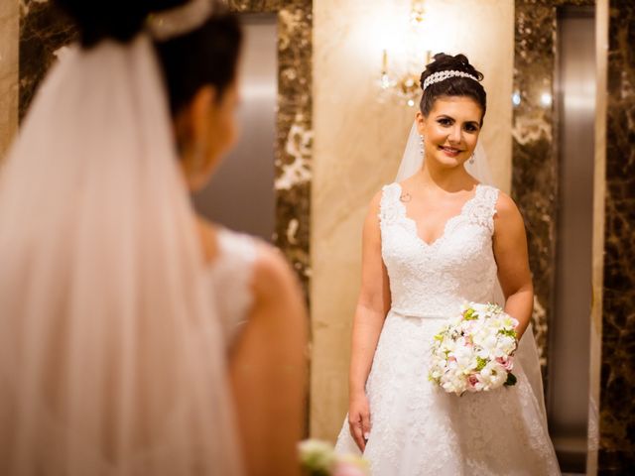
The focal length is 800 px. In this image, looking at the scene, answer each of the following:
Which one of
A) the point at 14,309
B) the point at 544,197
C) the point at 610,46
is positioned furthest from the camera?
the point at 544,197

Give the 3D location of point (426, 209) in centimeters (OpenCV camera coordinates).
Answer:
(50, -13, 367)

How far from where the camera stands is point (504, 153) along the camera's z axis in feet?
15.9

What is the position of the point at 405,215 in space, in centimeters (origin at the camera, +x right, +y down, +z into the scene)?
(40, -10, 368)

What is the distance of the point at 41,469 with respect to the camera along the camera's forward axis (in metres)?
1.53

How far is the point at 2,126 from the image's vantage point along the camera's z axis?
17.2 ft

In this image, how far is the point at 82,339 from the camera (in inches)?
59.4

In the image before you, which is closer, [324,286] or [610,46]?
[610,46]

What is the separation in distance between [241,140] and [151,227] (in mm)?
3693

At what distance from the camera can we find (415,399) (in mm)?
3445

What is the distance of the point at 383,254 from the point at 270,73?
6.58 feet

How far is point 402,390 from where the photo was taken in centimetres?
349

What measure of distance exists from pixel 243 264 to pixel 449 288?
6.93 ft

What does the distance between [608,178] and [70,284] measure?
2.39m

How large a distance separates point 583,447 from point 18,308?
4.48 metres

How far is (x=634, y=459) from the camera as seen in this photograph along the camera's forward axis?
3229 mm

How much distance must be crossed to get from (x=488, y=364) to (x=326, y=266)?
1.99 m

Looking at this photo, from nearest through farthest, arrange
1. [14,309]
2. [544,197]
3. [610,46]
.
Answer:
[14,309] → [610,46] → [544,197]

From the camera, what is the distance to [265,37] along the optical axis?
16.9 ft

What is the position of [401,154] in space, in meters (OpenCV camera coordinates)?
(0.52, -0.52, 4.96)

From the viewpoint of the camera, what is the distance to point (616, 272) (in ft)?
10.6

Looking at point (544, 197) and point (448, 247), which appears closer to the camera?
point (448, 247)

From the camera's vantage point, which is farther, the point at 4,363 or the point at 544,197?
the point at 544,197
